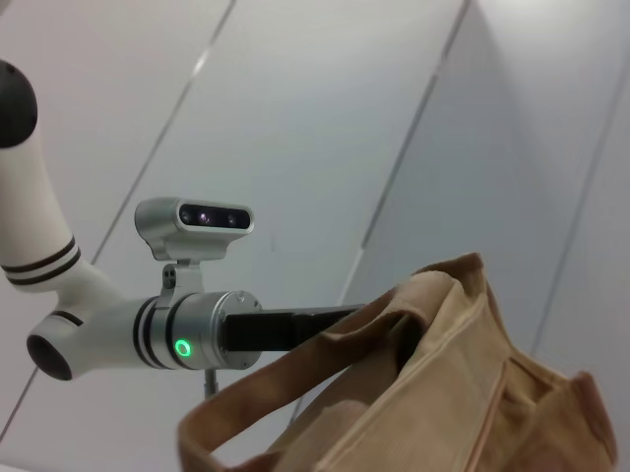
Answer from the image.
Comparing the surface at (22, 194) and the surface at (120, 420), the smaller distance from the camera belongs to the surface at (22, 194).
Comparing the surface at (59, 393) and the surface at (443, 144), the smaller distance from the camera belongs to the surface at (59, 393).
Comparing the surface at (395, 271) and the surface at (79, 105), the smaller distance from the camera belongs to the surface at (79, 105).
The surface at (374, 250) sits 103.2 centimeters from the camera.
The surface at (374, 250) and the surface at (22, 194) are 67.2 centimeters apart.
